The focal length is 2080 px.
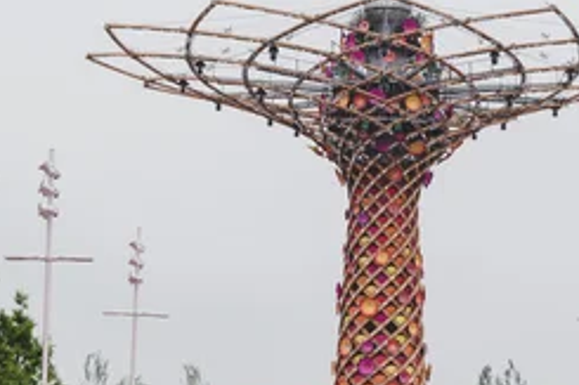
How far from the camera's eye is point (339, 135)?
1856 inches

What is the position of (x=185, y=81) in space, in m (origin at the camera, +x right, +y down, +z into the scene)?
(-2.18, -2.33, 43.80)

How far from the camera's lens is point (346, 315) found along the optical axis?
154ft

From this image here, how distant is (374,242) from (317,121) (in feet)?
9.86

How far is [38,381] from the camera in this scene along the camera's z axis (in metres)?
57.9

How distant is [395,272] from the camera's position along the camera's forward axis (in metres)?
46.5

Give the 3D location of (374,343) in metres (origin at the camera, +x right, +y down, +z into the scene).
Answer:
(1.89, 3.36, 46.18)

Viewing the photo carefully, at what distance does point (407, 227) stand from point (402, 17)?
4720 millimetres

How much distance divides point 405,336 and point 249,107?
6223 millimetres

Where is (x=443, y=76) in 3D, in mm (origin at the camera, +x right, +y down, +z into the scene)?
(3452, -2602, 46752)

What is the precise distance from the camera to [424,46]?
4568 centimetres

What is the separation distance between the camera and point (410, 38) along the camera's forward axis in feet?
150

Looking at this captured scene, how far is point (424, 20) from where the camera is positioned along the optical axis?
4609cm

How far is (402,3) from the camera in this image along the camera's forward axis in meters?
43.8

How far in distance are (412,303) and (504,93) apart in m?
5.17

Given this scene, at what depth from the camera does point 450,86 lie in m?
45.9

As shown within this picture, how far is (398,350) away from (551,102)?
6448 mm
